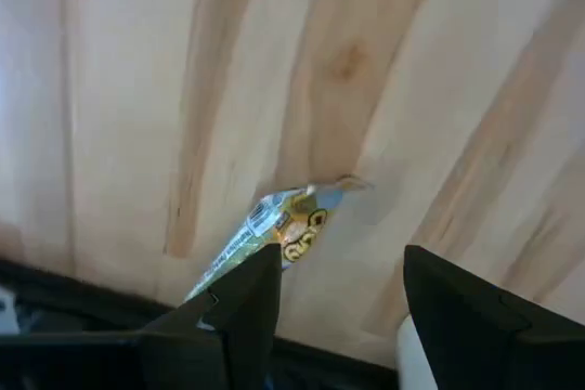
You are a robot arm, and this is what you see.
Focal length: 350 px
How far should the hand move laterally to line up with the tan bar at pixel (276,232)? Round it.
Just about 1 in left.
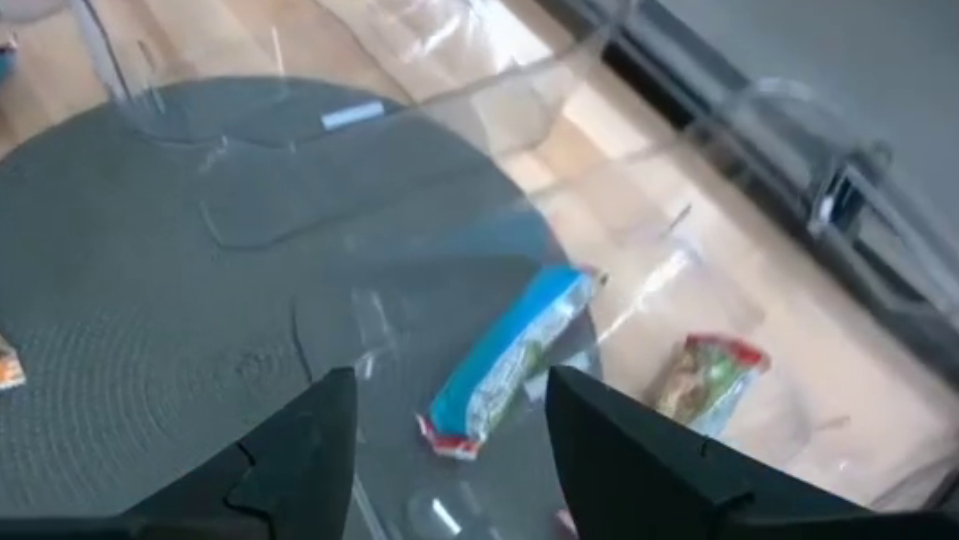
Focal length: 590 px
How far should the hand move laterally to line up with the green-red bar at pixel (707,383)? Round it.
Just about 5 in right.
